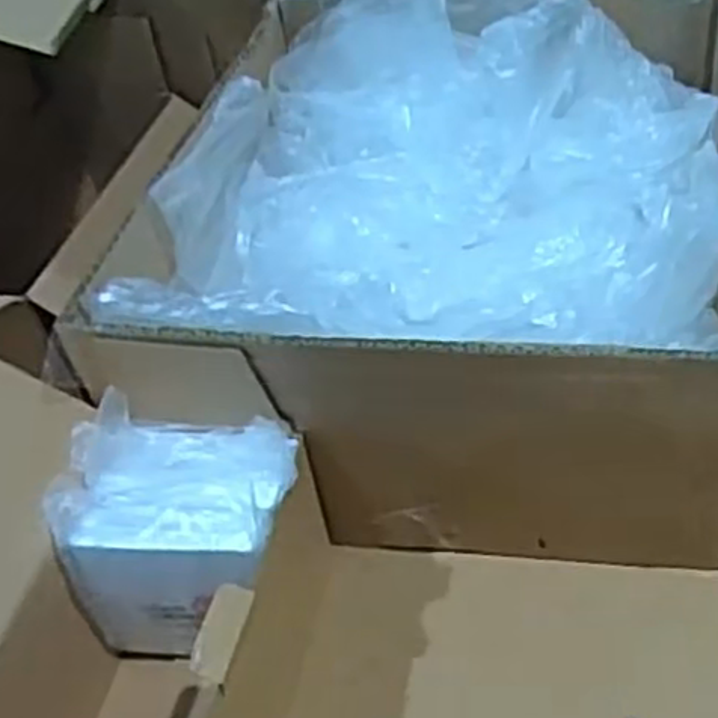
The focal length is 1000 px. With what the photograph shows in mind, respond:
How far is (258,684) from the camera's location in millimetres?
483

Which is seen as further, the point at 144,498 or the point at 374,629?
the point at 374,629

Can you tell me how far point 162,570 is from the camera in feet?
1.460

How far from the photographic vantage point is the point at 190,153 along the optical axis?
1.793 ft

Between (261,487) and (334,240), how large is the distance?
0.452 feet

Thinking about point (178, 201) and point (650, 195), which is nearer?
point (650, 195)

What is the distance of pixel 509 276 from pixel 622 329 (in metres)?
0.074

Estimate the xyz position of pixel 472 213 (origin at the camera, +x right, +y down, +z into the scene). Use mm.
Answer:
(63, -81, 551)

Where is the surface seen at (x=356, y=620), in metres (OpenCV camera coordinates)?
(-0.001, 0.131, 0.503)

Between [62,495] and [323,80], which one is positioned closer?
[62,495]

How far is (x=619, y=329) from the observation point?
44.3 centimetres

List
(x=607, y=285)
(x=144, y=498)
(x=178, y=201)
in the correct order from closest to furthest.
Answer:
1. (x=144, y=498)
2. (x=607, y=285)
3. (x=178, y=201)

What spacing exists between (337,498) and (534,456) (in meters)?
0.103

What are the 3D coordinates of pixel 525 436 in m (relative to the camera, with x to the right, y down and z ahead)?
(0.077, 0.036, 0.458)

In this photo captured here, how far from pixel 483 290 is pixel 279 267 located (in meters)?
0.101

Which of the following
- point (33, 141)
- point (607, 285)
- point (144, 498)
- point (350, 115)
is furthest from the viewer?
point (33, 141)

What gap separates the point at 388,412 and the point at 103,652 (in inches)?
6.94

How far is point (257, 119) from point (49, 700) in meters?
0.335

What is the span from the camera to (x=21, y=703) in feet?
1.407

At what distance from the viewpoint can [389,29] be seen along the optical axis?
0.588m

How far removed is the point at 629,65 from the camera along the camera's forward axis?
0.572 m

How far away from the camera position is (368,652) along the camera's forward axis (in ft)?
1.601

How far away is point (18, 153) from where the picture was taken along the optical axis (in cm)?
74.8
